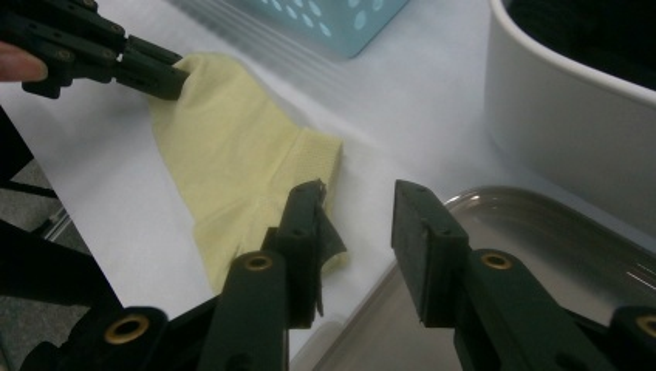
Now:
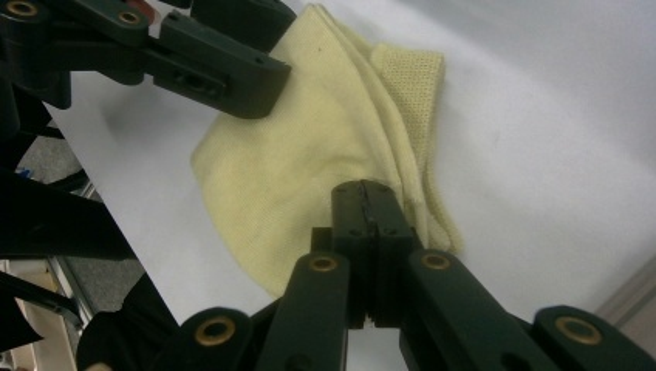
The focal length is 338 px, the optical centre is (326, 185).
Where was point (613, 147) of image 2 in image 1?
[403, 171]
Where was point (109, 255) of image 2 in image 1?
[59, 297]
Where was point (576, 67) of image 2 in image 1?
[387, 128]
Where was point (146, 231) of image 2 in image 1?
[108, 243]
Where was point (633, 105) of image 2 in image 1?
[413, 149]
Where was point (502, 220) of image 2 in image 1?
[346, 216]
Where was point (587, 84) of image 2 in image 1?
[392, 137]
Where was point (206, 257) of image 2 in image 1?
[154, 258]
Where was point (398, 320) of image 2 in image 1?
on the gripper
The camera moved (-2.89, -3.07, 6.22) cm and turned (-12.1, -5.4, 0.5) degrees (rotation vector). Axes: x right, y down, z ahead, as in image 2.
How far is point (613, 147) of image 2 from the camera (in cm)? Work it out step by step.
In image 1: (403, 171)
Lens distortion: small
Without the rotation = (403, 171) rotated by (12.1, 5.4, -0.5) degrees = (440, 95)
Disparity in x = 440 - 613 = -173 px
Pixels from centre = 440 - 326 = 114 px
Depth = (focal length × move right - pixels from centre × move ahead) / disparity = (338 × (-2.89) - 114 × 6.22) / (-173) = (-976.82 - 709.08) / (-173) = -1685.9 / (-173) = 9.7 cm
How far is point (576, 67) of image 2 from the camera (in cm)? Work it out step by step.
In image 1: (387, 128)
Lens distortion: small
Without the rotation = (387, 128) rotated by (12.1, 5.4, -0.5) degrees = (425, 48)
Disparity in x = 425 - 576 = -151 px
Pixels from centre = 425 - 326 = 99 px
Depth = (focal length × move right - pixels from centre × move ahead) / disparity = (338 × (-2.89) - 99 × 6.22) / (-151) = (-976.82 - 615.78) / (-151) = -1592.6 / (-151) = 10.5 cm
